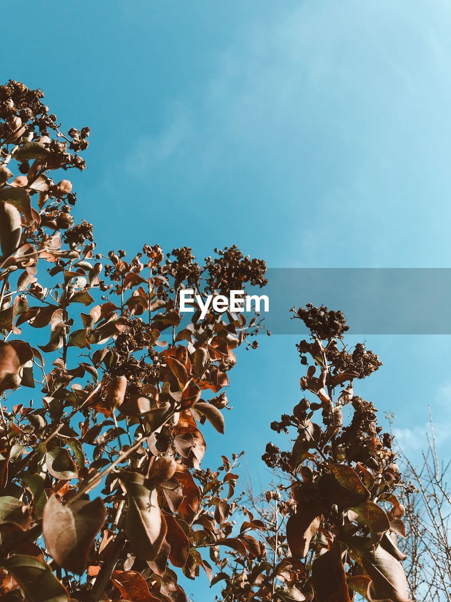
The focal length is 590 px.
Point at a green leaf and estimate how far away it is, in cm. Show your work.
Position in the image: (143, 516)
Edges: (134, 472), (151, 559)
Size in pixels = √((151 − 134)² + (559 − 472)²) = 89 px
Physical size ≈ 5.3 cm
Distance from the camera = focal length × physical size ÷ size in pixels = 590 × 5.3 ÷ 89 = 35.1 cm
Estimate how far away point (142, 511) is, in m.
0.351
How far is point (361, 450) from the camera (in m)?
0.523
